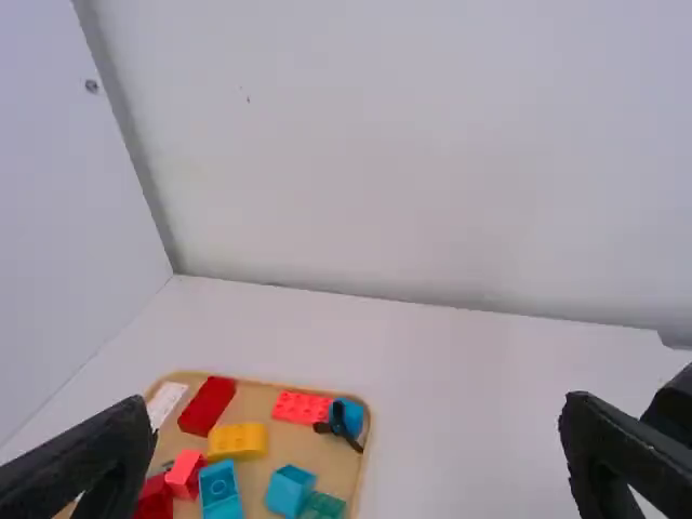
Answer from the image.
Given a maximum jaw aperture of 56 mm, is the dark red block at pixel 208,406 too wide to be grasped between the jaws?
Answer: No.
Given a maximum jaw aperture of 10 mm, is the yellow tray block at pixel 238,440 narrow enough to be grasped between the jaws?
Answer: No.
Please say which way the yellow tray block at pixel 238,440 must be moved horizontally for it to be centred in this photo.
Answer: Right.
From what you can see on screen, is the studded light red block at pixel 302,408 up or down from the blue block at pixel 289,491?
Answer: Up.
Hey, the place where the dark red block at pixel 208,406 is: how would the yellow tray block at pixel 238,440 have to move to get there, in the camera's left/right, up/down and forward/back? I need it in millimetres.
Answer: Left: 44 mm, then up: 21 mm, then forward: 39 mm.
